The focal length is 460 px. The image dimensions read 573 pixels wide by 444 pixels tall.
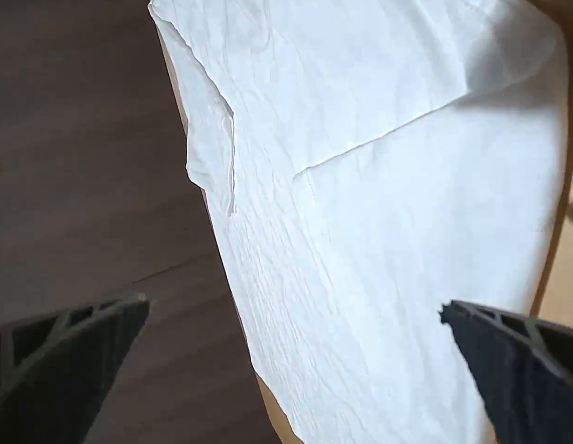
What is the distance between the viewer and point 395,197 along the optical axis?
0.204 metres

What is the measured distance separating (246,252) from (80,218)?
759mm

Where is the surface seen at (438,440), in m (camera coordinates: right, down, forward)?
(0.088, 0.129, 0.261)

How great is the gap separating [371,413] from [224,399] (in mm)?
1457

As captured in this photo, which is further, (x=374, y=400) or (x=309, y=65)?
(x=374, y=400)

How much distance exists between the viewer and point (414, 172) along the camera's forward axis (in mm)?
183

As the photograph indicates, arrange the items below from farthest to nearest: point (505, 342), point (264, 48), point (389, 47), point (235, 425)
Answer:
point (235, 425), point (264, 48), point (389, 47), point (505, 342)

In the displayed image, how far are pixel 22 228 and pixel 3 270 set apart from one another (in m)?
0.129

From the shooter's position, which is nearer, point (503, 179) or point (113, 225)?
point (503, 179)

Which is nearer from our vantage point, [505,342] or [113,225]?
[505,342]

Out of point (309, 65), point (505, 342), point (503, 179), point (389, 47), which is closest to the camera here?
point (505, 342)

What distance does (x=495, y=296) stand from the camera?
163 mm

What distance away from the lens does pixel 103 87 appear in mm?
1015

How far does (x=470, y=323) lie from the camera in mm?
98

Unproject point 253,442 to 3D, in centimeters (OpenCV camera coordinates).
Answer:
(-13.6, 91.8, 188.8)

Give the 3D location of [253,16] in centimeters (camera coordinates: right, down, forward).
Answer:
(-2.1, -12.5, 26.5)

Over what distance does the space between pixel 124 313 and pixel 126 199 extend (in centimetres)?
114.1

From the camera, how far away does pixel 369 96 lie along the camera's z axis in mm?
192

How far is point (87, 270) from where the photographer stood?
47.92 inches

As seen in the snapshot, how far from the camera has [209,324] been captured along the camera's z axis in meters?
1.493

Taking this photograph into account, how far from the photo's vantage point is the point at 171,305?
1.392 meters

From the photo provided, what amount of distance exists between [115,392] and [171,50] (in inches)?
51.20

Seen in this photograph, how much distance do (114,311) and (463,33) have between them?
12.4 centimetres
